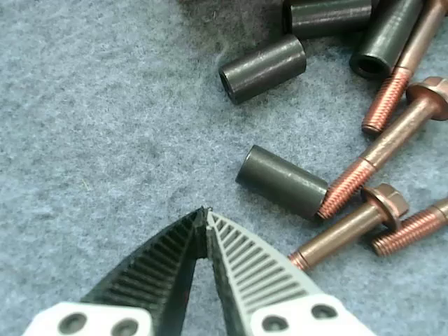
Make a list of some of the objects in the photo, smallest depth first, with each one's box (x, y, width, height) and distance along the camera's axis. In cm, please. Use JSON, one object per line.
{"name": "copper flange bolt", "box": [288, 184, 121, 86], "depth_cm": 12.1}
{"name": "black metal sleeve", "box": [236, 146, 92, 73], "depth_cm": 12.5}
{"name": "copper flange bolt", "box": [372, 198, 76, 58], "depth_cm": 12.6}
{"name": "copper flange bolt", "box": [318, 77, 130, 142], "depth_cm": 12.8}
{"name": "black metal sleeve", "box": [350, 0, 73, 78], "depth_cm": 12.8}
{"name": "black metal sleeve", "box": [219, 34, 88, 70], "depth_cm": 12.9}
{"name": "black metal sleeve", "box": [283, 0, 95, 39], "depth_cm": 13.3}
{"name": "copper flange bolt", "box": [362, 0, 86, 134], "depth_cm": 13.3}

